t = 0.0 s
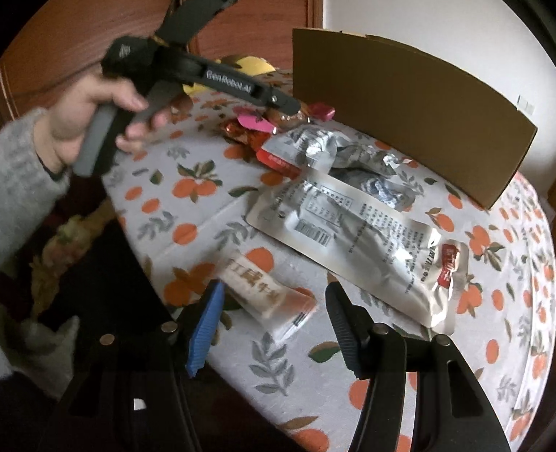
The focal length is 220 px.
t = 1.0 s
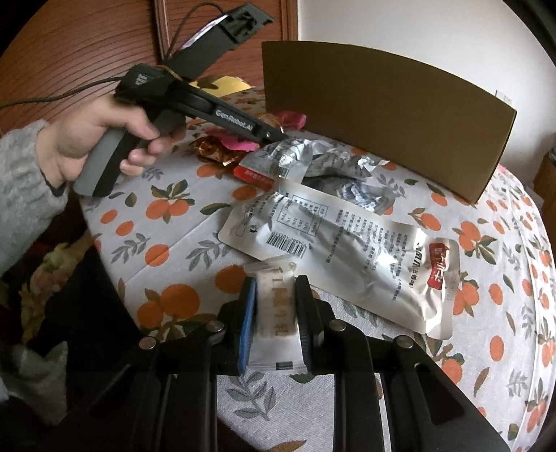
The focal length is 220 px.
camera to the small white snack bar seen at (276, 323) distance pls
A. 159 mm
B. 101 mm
B
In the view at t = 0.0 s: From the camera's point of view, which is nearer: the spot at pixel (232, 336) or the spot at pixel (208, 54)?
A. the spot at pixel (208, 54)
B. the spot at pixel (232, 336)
B
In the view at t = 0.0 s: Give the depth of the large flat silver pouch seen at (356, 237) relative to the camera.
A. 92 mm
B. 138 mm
B
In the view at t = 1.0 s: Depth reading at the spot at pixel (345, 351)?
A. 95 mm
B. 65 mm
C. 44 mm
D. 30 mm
B
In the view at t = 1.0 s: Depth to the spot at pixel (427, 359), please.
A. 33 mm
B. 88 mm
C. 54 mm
C
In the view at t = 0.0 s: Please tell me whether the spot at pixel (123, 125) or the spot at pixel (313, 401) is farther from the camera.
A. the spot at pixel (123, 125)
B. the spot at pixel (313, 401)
A
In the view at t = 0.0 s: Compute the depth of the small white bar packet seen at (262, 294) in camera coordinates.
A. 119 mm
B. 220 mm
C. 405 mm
A
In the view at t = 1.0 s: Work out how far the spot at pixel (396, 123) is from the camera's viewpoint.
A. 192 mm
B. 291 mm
A
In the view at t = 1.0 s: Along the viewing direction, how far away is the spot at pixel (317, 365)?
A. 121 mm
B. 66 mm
B
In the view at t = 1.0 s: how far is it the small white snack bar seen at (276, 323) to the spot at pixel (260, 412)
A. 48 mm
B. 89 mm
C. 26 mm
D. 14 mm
A
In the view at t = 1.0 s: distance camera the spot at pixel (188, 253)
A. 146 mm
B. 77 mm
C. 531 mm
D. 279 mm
A
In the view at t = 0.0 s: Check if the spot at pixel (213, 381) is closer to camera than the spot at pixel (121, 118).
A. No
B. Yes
B
